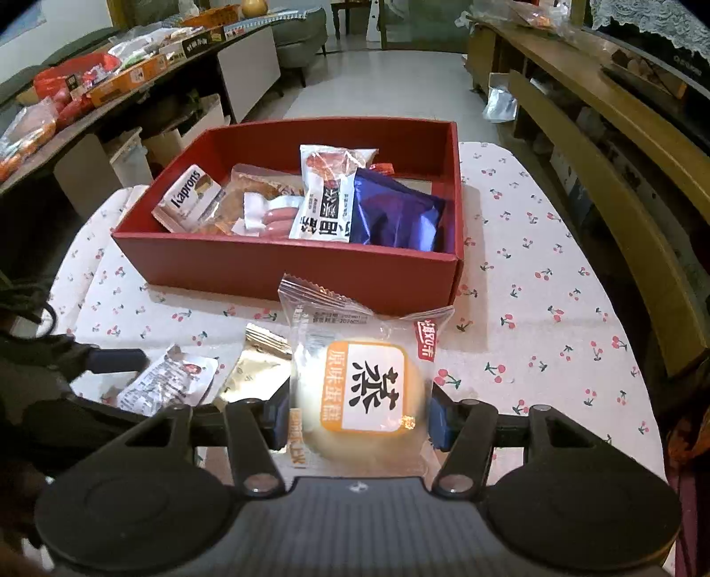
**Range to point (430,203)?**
~0.26 m.

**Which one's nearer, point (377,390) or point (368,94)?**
Point (377,390).

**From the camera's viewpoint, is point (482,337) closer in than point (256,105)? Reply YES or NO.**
YES.

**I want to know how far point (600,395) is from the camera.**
~0.19 m.

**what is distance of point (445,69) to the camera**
~1.49 m.

